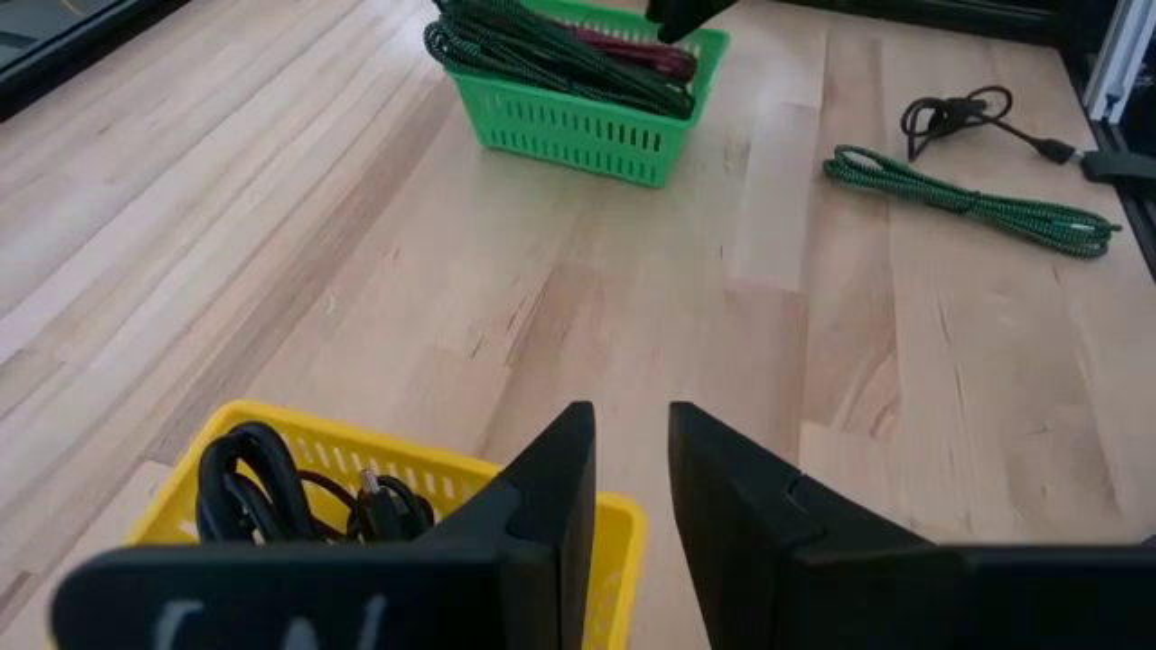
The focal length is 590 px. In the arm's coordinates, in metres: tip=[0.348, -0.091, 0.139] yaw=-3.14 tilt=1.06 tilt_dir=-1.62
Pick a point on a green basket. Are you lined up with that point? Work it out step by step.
Green basket: at (616, 141)
Going straight down, the gripper lands at: (580, 630)
Gap right in the image ≈ 0.016 m
Gap up in the image ≈ 0.254 m
Image right, in the arm's axes = (cos(yaw), sin(yaw)) = (cos(-3.14), sin(-3.14)) = (-1.000, -0.002)
Image up, in the arm's axes = (-sin(yaw), cos(yaw)) = (0.002, -1.000)
Move = gap right × image right + gap up × image up = 0.016 × (-1.000, -0.002) + 0.254 × (0.002, -1.000) = (-0.015, -0.254) m
Goal = tip + move = (0.348, -0.091) + (-0.015, -0.254) = (0.333, -0.345) m
Distance to move = √((-0.015)² + (-0.254)²) = 0.254 m
Lined up (within 0.02 m)? 0.254 ≥ 0.02, so no
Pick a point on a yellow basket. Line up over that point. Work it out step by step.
Yellow basket: at (335, 448)
Going straight down, the gripper lands at: (580, 630)
Gap right in the image ≈ -0.090 m
Gap up in the image ≈ 0.044 m
Image right, in the arm's axes = (cos(yaw), sin(yaw)) = (cos(-3.14), sin(-3.14)) = (-1.000, -0.002)
Image up, in the arm's axes = (-sin(yaw), cos(yaw)) = (0.002, -1.000)
Move = gap right × image right + gap up × image up = -0.090 × (-1.000, -0.002) + 0.044 × (0.002, -1.000) = (0.090, -0.044) m
Goal = tip + move = (0.348, -0.091) + (0.090, -0.044) = (0.438, -0.135) m
Distance to move = √(0.090² + (-0.044)²) = 0.100 m
Already lined up (within 0.02 m)? 0.100 ≥ 0.02, so no
